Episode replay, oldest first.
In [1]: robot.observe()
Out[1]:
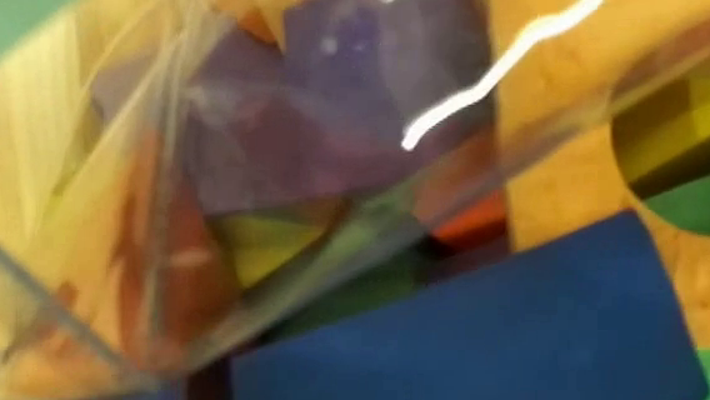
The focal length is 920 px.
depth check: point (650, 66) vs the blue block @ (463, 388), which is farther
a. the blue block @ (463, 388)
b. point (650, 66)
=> b
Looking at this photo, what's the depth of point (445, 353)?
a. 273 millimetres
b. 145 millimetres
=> b
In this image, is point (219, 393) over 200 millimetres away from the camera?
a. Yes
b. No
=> b
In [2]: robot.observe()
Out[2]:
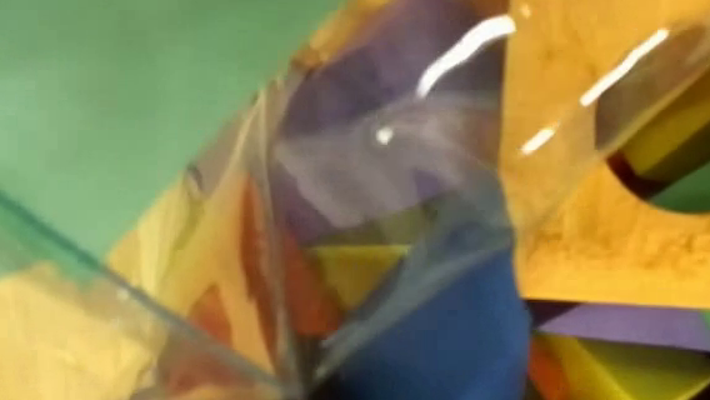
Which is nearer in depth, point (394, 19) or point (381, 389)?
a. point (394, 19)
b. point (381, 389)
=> b
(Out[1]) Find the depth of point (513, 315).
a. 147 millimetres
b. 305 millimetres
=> a
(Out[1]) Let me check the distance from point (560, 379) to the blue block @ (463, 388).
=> 14 millimetres
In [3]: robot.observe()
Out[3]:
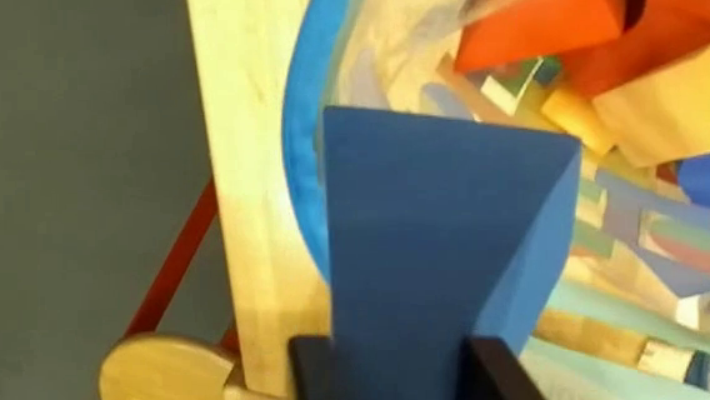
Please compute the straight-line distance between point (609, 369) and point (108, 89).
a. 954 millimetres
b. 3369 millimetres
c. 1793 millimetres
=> c
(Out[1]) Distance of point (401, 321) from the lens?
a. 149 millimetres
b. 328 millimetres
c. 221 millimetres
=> a
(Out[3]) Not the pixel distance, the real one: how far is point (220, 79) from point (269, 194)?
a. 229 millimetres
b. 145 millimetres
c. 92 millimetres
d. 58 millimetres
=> c
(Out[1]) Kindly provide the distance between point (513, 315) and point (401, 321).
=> 17 millimetres
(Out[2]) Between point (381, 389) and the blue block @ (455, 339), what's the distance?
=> 14 millimetres
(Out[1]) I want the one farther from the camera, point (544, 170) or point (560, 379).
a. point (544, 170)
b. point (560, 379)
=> a
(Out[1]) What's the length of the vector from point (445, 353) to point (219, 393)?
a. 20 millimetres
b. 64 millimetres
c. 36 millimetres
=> c
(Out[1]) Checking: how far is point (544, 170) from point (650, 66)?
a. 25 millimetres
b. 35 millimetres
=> a
